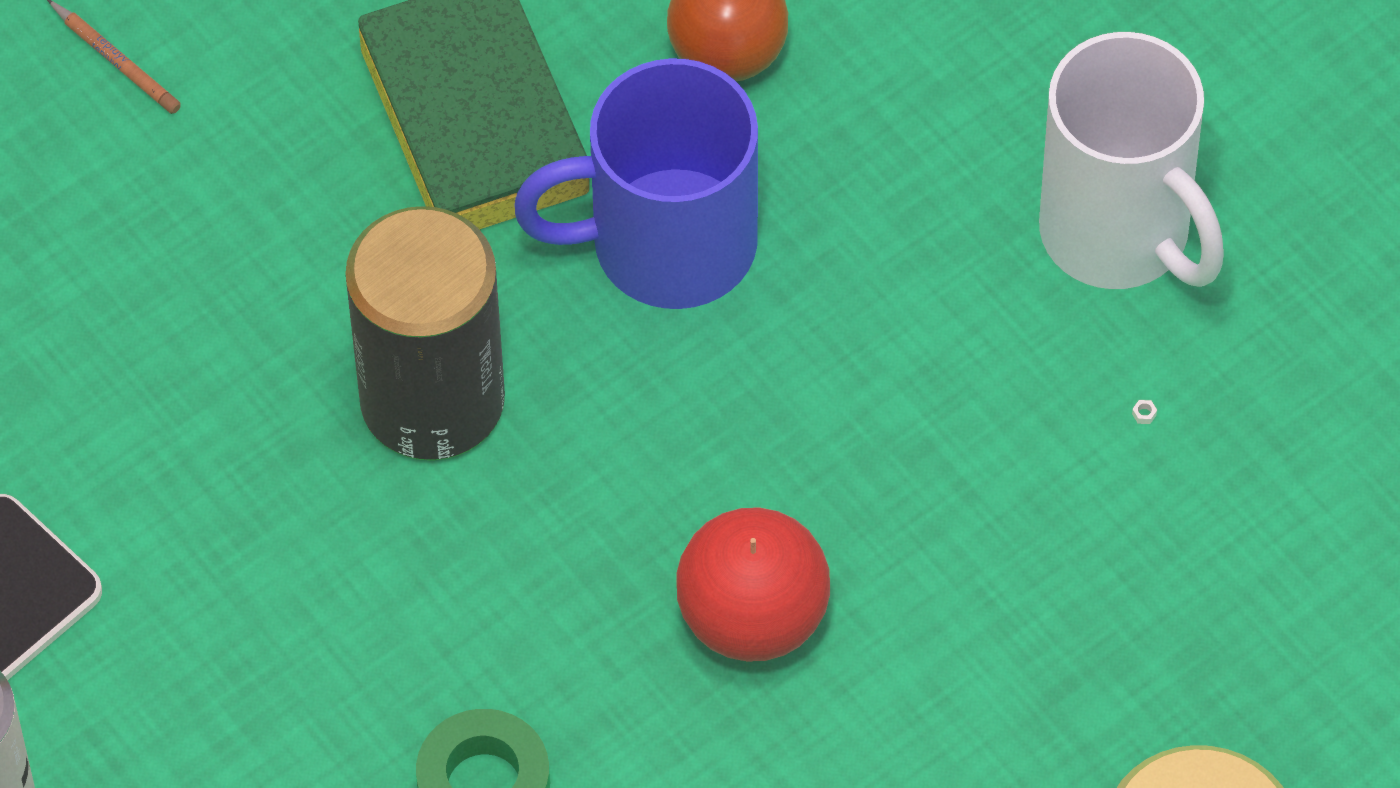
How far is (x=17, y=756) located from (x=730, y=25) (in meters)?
0.50

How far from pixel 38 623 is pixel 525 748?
0.23 meters

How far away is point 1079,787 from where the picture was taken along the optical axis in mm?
2782

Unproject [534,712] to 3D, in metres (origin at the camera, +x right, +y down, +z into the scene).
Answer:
(-0.073, 0.141, 2.802)

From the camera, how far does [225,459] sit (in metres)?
2.87

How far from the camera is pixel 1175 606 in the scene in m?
2.83

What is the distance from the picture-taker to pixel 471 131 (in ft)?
9.56

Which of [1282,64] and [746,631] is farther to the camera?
[1282,64]

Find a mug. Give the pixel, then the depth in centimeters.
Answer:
[663, 185], 292.9 centimeters

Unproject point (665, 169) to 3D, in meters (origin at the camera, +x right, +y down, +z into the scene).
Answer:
(-0.016, -0.104, 2.932)

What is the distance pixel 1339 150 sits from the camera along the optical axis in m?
2.94

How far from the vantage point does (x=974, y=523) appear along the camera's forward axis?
2846 mm

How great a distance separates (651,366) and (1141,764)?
0.31 meters

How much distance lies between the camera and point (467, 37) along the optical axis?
294.0cm

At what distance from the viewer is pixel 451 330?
2.76m

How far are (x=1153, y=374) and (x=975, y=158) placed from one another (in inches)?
5.50
